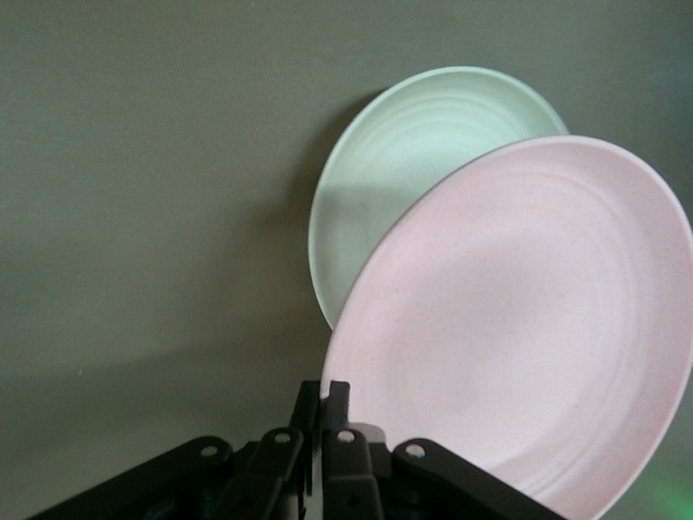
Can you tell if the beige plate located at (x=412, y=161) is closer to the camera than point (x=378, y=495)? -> no
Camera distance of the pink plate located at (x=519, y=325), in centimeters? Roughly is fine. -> 18 cm
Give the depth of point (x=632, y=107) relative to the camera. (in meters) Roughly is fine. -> 0.32 m
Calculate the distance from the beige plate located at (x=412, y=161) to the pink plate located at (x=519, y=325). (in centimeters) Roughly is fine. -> 12 cm
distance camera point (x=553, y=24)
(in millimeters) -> 278 mm
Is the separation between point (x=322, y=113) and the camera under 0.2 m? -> no
